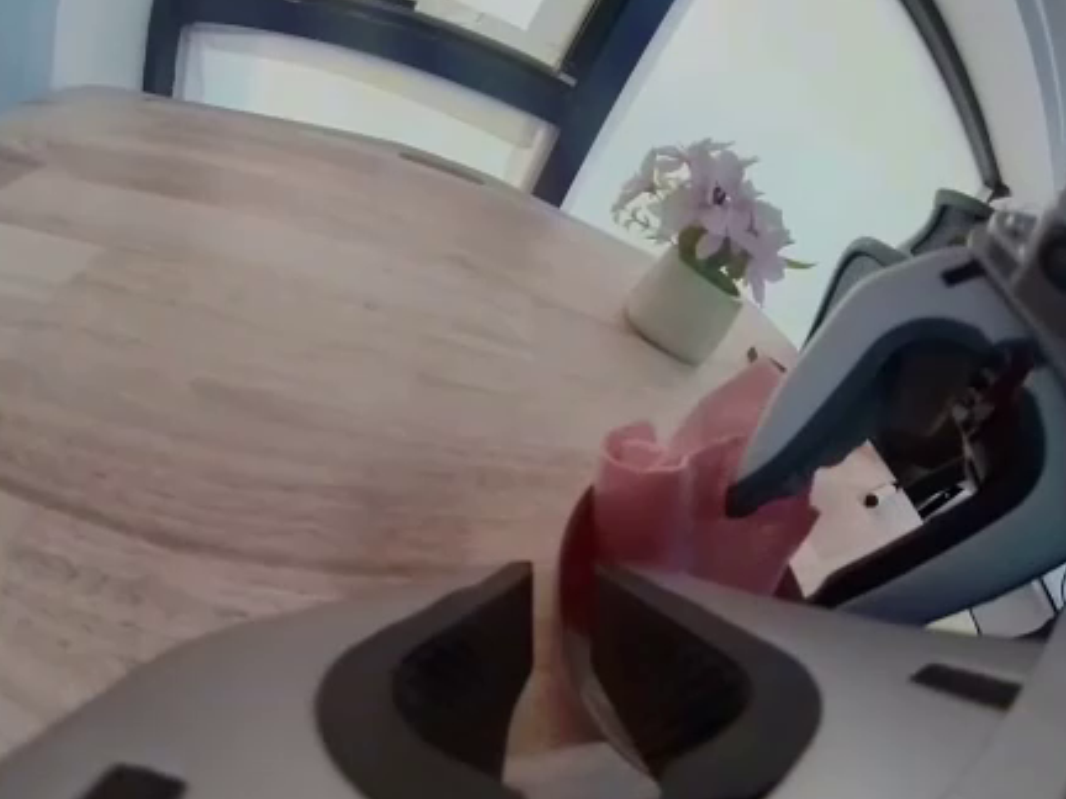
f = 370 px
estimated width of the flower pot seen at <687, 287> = 10.1 centimetres
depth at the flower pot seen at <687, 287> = 32.3 centimetres
